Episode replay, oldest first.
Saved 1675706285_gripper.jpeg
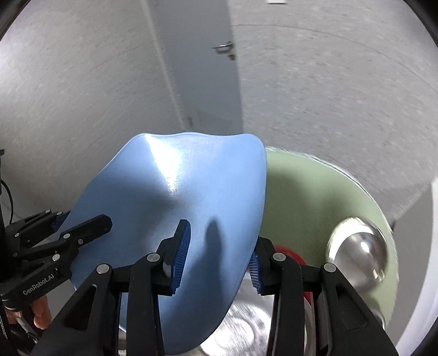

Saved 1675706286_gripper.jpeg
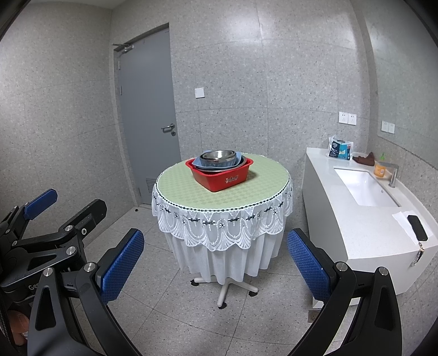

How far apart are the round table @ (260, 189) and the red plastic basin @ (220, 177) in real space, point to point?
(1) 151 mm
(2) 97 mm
(1) 151 mm
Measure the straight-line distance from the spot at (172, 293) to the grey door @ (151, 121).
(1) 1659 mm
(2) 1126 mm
(1) 1659 mm
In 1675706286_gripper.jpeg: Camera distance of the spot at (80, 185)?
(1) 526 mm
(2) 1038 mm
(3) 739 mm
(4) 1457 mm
(4) 1457 mm
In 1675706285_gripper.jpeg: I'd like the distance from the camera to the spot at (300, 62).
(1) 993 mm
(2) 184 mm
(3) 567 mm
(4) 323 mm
(3) 567 mm
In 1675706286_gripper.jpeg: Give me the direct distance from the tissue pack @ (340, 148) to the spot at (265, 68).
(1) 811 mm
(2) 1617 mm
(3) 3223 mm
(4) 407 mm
(1) 811 mm
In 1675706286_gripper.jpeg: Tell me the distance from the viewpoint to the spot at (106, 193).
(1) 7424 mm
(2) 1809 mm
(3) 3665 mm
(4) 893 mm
(2) 1809 mm
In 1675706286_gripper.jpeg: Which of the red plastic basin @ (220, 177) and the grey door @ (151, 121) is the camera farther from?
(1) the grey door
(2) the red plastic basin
(1) the grey door
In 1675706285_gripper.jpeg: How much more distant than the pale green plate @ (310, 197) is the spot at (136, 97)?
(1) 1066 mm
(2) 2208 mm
(1) 1066 mm
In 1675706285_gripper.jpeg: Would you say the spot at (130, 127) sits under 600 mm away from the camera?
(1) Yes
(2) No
(2) No
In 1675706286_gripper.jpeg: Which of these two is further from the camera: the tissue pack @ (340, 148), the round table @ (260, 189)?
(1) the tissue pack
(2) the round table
(1) the tissue pack
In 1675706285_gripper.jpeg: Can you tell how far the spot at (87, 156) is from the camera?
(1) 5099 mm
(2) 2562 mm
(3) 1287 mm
(3) 1287 mm
